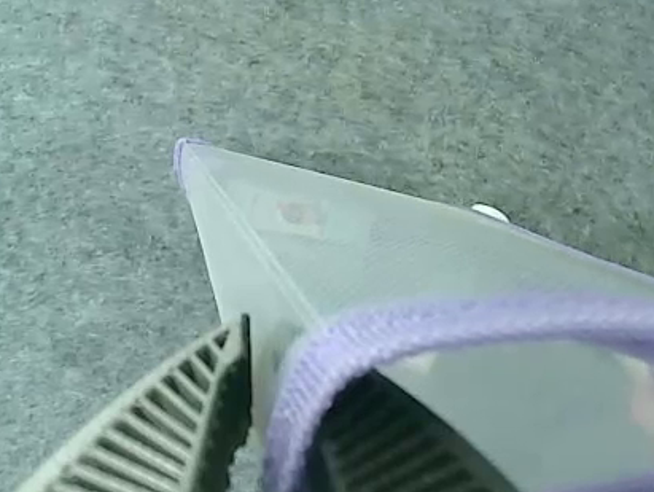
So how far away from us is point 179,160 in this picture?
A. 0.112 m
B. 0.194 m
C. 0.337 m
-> C. 0.337 m
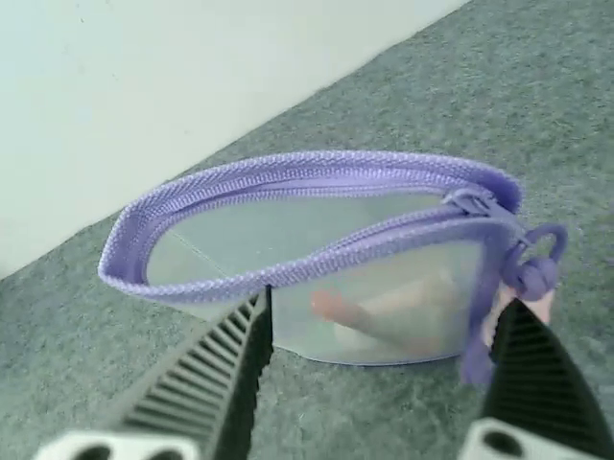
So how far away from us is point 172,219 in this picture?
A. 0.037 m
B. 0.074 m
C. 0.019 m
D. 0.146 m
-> D. 0.146 m
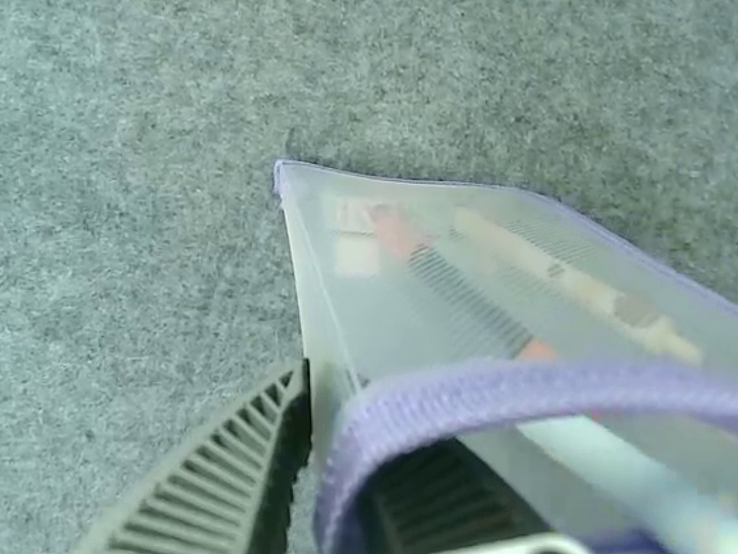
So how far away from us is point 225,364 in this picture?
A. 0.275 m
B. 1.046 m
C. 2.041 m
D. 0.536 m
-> A. 0.275 m
